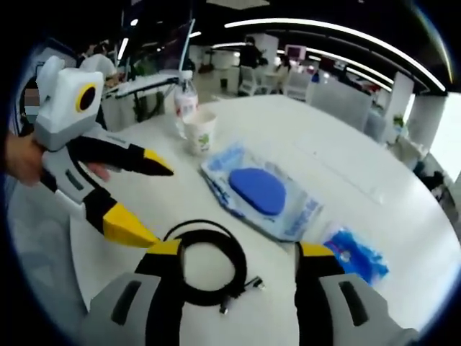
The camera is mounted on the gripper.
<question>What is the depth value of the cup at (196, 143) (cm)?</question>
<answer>Approximately 30.2 centimeters.</answer>
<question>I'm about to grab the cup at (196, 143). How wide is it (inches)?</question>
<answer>Approximately 2.4 inches.</answer>
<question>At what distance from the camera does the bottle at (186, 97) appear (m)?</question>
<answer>Approximately 0.311 meters.</answer>
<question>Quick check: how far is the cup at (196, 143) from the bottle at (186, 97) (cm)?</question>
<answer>Approximately 12.3 centimeters.</answer>
